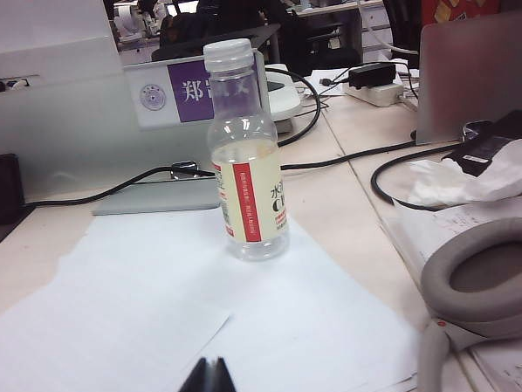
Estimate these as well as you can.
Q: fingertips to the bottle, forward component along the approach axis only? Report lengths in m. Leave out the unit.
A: 0.255
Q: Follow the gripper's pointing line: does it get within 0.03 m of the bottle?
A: nope
